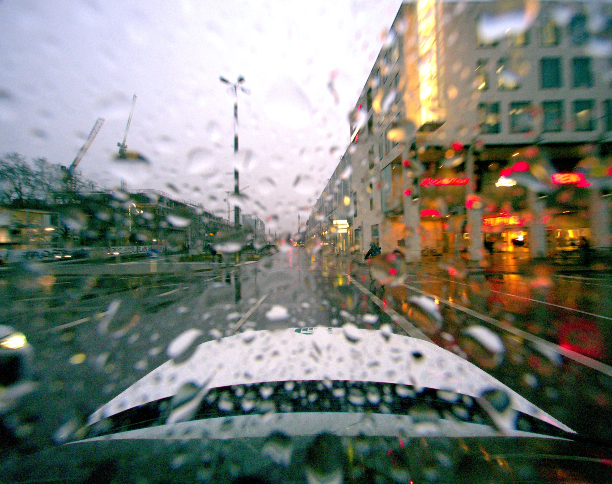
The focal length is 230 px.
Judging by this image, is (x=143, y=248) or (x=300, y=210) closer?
(x=143, y=248)

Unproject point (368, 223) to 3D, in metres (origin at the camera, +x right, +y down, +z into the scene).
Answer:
(7.30, -2.14, 28.72)

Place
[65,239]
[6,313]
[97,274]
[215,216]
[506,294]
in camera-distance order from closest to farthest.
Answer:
[506,294]
[97,274]
[6,313]
[215,216]
[65,239]

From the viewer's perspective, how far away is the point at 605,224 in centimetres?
1848

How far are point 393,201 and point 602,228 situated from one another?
1620 cm

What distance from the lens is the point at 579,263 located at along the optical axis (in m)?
14.6

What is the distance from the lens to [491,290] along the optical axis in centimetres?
720

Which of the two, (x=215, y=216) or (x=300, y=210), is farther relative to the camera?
(x=215, y=216)

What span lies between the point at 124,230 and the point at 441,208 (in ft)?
79.9

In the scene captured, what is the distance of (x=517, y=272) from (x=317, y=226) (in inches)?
835

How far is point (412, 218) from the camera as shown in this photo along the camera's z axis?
18478 mm

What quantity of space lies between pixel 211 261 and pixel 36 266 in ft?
46.3

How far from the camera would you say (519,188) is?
859 inches

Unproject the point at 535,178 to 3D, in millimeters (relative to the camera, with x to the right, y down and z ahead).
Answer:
(18239, -4979, 18523)

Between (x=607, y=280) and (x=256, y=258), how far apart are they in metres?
30.0

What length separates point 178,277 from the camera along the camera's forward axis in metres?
12.8

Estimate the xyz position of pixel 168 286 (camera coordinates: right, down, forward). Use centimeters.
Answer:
(-785, 251, 1268)

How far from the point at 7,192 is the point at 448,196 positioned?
3776cm

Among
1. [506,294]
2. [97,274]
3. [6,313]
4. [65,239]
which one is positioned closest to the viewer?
[506,294]

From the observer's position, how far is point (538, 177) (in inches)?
724

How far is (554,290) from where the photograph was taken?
718cm

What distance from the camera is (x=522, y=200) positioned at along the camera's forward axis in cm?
2180
